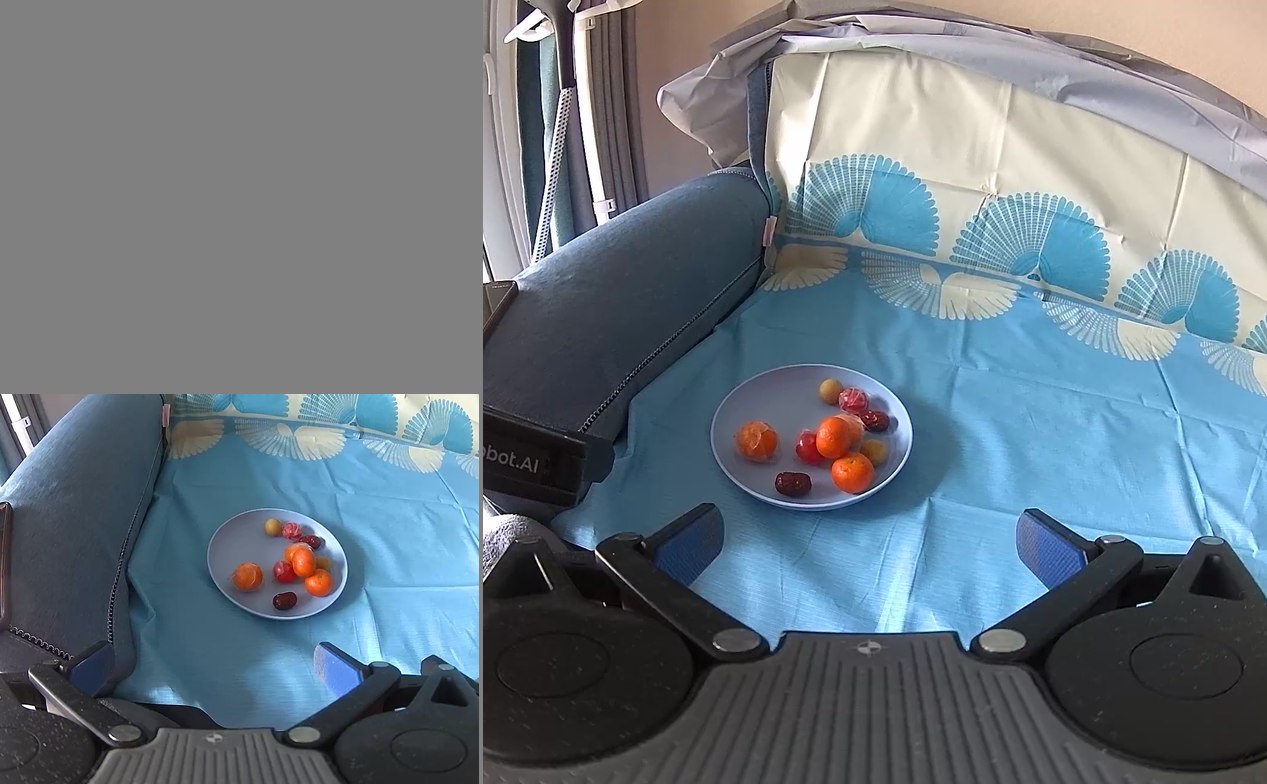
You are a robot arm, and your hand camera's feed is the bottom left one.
| distance from camera to the spot at x=306, y=686 | 343 millimetres |
| the peeled mandarin at x=248, y=576 camera depth | 394 millimetres |
| d(the spot at x=306, y=686, the sofa armrest at x=77, y=525) | 325 millimetres |
| sensor-to-spot at x=204, y=440 distance | 651 millimetres |
| nearer the camera, the sofa armrest at x=77, y=525 or the spot at x=435, y=394 | the sofa armrest at x=77, y=525 |
| 3D distance between the peeled mandarin at x=248, y=576 and the spot at x=435, y=394 | 741 millimetres |
| the spot at x=357, y=706 range from camera | 76 millimetres |
| true distance the spot at x=230, y=397 to the spot at x=179, y=429 | 147 millimetres |
